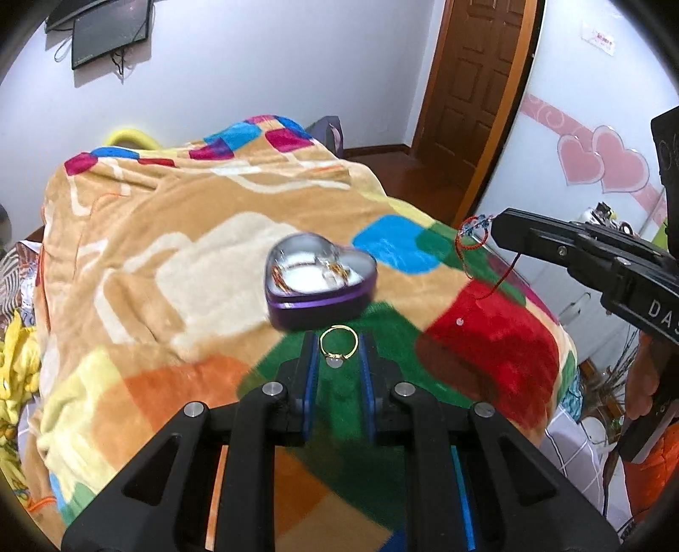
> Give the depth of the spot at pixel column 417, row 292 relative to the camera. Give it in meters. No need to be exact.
Around 0.25m.
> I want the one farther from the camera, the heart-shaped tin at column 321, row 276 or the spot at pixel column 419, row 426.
The heart-shaped tin at column 321, row 276.
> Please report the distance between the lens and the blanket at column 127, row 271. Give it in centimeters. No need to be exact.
Around 22cm.
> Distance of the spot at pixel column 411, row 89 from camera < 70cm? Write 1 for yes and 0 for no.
0
